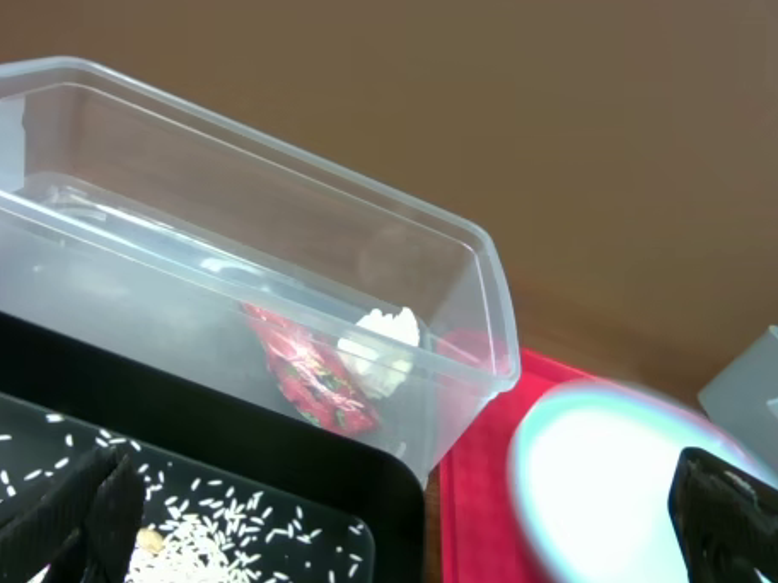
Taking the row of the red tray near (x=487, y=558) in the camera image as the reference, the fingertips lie above it.
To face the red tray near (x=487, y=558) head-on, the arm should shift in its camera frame down.
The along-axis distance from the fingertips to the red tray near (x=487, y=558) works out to 13.2 cm.
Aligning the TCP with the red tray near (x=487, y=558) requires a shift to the right.
